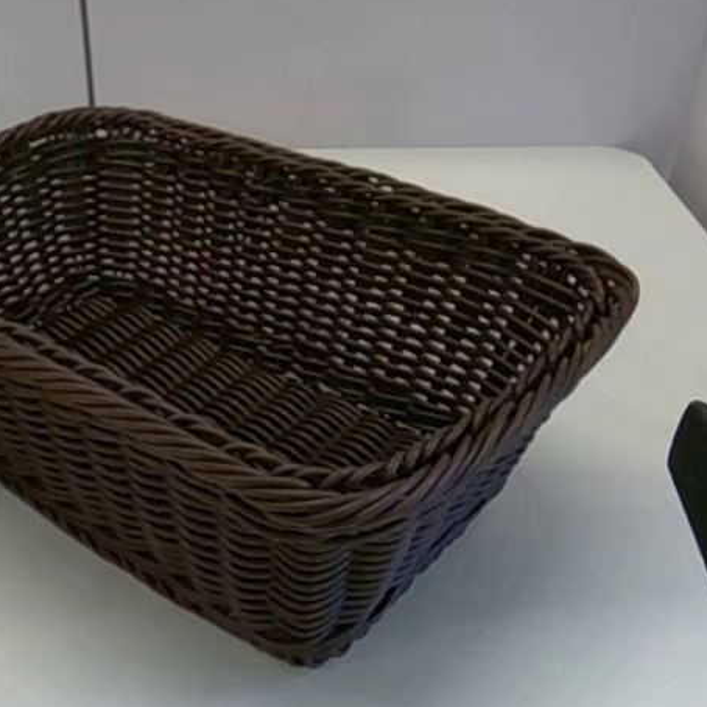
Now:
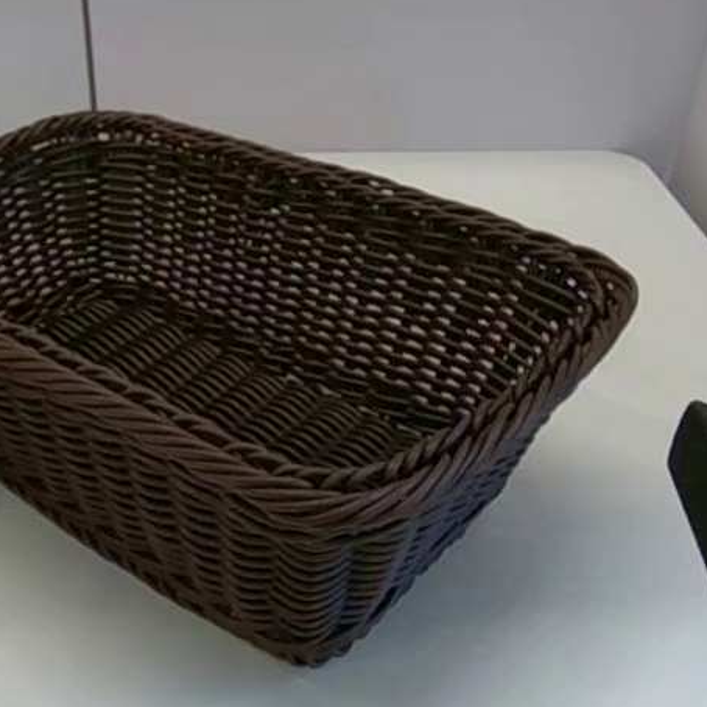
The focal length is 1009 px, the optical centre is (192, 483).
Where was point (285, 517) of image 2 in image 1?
[284, 518]
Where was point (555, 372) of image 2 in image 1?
[555, 370]
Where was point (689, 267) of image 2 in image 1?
[690, 263]
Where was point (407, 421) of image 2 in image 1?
[407, 419]
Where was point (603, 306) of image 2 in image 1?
[604, 303]
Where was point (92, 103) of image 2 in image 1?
[90, 99]
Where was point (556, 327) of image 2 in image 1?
[557, 325]
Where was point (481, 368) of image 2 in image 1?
[482, 366]
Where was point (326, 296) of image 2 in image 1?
[325, 293]
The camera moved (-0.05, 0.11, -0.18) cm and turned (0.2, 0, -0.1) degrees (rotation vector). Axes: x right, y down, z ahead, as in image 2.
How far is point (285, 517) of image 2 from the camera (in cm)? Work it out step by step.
In image 1: (284, 518)
Lens distortion: small
With the camera's turn undone = (284, 518) rotated by (-0.2, 0, 0.1) degrees = (284, 522)
Parallax in y = 522 - 517 = 5 px, too small to triangulate
Depth ~ 27.6 cm
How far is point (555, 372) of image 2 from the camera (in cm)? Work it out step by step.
In image 1: (555, 370)
Lens distortion: small
With the camera's turn undone = (555, 370) rotated by (-0.2, 0, 0.1) degrees = (555, 374)
Parallax in y = 374 - 372 = 2 px, too small to triangulate
Depth ~ 31.0 cm
